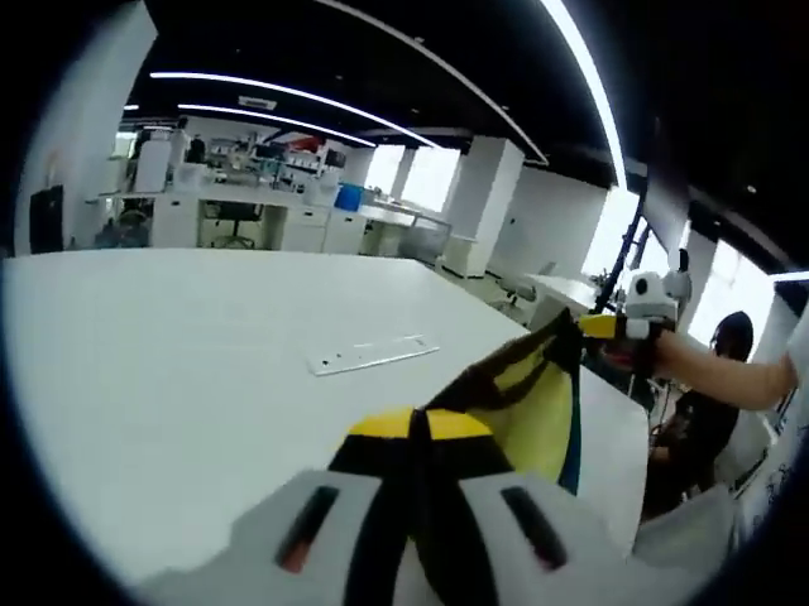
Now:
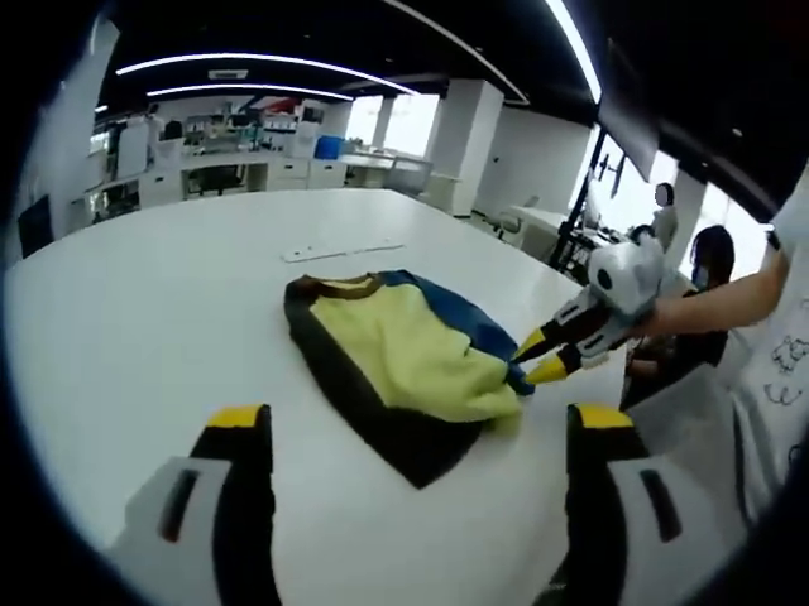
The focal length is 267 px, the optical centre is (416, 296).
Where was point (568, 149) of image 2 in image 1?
[584, 212]
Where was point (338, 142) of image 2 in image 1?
[359, 192]
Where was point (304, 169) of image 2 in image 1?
[323, 218]
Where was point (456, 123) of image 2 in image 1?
[477, 181]
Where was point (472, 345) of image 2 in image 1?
hidden
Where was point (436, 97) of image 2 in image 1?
[457, 153]
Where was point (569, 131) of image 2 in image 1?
[586, 194]
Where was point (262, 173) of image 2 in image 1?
[281, 215]
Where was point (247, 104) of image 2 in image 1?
[272, 136]
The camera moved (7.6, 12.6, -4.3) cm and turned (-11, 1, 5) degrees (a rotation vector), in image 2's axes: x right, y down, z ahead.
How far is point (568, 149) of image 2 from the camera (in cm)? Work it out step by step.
In image 1: (584, 212)
Lens distortion: too large to triangulate
Depth ≈ 372.1 cm
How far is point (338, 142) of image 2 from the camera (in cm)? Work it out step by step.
In image 1: (359, 192)
Lens distortion: too large to triangulate
Depth ≈ 228.4 cm
